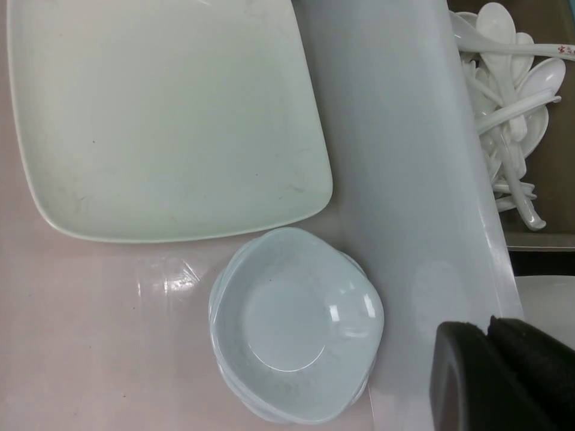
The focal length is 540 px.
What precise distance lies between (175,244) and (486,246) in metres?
0.219

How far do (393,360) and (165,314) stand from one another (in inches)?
7.06

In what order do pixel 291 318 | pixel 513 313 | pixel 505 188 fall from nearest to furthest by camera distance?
pixel 513 313, pixel 291 318, pixel 505 188

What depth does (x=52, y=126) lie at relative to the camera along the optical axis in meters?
0.385

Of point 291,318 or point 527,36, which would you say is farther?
point 527,36

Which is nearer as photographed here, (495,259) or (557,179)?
(495,259)

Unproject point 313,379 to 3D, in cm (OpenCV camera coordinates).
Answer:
(1.9, 12.1, 39.9)

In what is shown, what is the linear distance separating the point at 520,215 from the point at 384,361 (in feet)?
0.686

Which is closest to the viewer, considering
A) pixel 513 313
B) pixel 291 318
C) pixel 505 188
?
pixel 513 313

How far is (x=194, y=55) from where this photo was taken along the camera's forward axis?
1.469 feet

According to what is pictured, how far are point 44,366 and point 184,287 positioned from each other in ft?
0.346

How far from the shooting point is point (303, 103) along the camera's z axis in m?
0.467

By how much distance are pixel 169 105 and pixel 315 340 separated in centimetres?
21.7

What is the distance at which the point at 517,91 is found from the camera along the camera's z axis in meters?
0.535

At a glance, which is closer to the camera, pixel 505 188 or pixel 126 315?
pixel 126 315

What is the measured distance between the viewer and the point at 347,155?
450mm

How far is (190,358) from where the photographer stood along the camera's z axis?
0.387 meters

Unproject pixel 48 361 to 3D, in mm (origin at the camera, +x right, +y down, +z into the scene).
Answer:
(-156, 95, 351)

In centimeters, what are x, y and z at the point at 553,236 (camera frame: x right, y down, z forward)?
(22.2, 1.8, 45.8)

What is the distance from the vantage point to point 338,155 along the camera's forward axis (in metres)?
0.463

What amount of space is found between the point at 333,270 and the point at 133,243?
5.98 inches

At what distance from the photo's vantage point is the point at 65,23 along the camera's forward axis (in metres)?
0.409

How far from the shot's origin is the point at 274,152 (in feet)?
1.480
